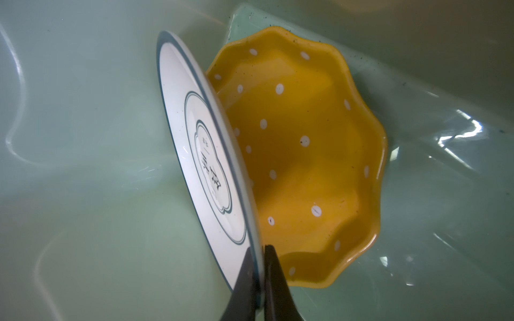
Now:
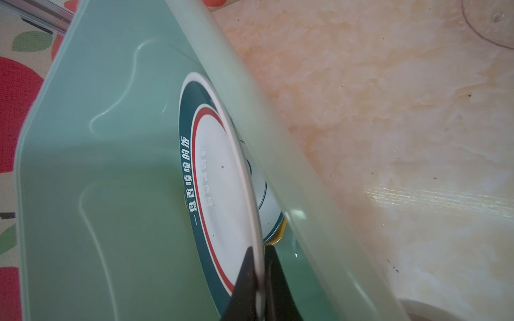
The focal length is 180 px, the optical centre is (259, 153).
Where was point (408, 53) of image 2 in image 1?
out of view
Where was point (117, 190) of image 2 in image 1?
[100, 233]
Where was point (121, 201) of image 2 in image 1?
[107, 246]
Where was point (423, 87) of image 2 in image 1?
out of view
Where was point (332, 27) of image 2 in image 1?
out of view
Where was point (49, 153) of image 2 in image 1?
out of view
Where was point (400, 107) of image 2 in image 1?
out of view
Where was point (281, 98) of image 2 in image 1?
out of view
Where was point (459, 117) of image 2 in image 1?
out of view
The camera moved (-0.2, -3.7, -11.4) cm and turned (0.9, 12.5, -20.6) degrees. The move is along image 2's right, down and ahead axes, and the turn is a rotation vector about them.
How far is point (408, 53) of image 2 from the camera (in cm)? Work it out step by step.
Match in image 1: out of view, so can't triangulate
Depth by eye ≈ 20.0 cm
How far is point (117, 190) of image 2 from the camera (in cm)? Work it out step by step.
Match in image 1: (100, 233)
Lens distortion: small
With the camera's turn undone = (100, 233) rotated by (-0.9, -12.5, 20.6) degrees = (-17, 172)
Parallax in x = -17 - 117 = -134 px
Pixels from centre = -17 - 259 = -276 px
Depth = (focal length × move right - pixels from centre × move ahead) / parallax = (180 × (-0.2) - (-276) × (-11.4)) / (-134) = (-36 - 3146.4) / (-134) = -3182.4 / (-134) = 23.7 cm
